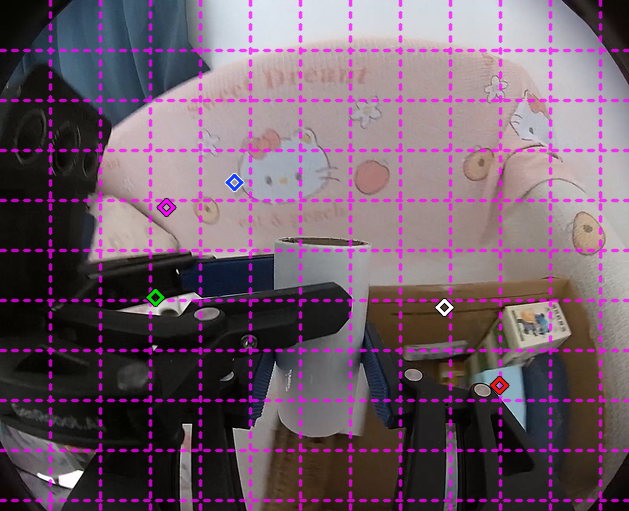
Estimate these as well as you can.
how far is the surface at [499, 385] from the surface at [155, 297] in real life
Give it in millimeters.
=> 274mm
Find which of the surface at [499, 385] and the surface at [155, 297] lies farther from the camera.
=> the surface at [499, 385]
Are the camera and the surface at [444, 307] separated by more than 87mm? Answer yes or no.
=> yes
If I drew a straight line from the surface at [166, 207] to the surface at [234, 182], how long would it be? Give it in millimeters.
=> 215mm
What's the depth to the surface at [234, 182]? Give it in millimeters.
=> 448mm
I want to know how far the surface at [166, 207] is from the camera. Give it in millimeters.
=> 504mm
